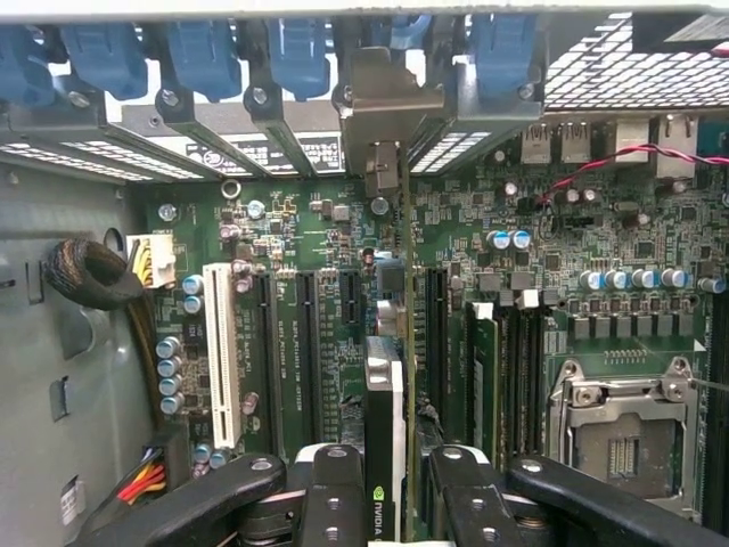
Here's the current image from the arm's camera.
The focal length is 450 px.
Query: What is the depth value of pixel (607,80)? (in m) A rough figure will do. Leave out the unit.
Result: 0.14
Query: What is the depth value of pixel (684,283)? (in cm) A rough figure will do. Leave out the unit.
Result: 21
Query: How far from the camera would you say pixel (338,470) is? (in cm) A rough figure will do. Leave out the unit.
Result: 10
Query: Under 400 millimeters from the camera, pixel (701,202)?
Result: Yes
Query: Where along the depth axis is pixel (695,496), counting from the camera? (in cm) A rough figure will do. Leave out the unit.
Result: 23
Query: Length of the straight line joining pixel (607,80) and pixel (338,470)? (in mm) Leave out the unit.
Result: 141
